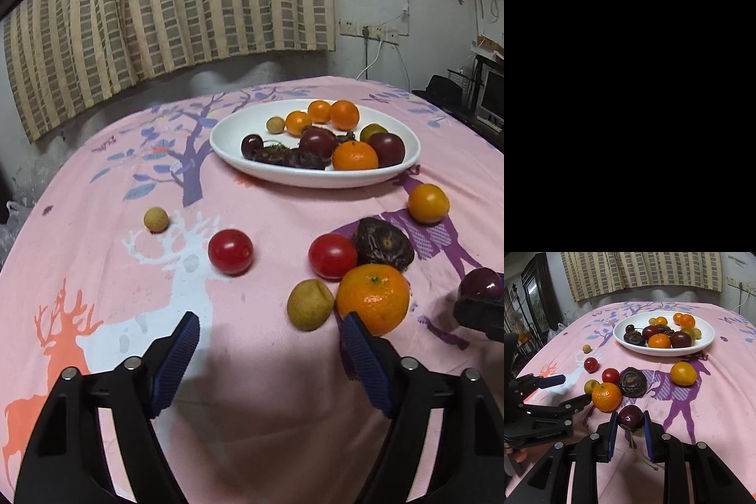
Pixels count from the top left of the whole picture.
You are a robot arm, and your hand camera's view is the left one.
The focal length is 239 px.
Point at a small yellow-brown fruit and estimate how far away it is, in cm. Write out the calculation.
Location: (310, 305)
Endpoints: (290, 323), (327, 287)
Size in pixels = sqrt((327 - 290)^2 + (323 - 287)^2) = 52 px
True size ≈ 2.8 cm
Distance from the camera = focal length * true size / size in pixels = 239 * 2.8 / 52 = 12.9 cm
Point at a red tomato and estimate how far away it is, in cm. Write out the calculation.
Location: (332, 256)
Endpoints: (313, 272), (350, 239)
Size in pixels = sqrt((350 - 313)^2 + (272 - 239)^2) = 50 px
True size ≈ 3.1 cm
Distance from the camera = focal length * true size / size in pixels = 239 * 3.1 / 50 = 14.8 cm
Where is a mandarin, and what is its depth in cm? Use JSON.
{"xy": [373, 298], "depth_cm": 11.2}
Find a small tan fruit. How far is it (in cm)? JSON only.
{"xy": [155, 219], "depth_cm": 19.4}
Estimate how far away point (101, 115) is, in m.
0.723
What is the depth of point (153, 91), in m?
0.735
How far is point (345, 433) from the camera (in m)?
0.093
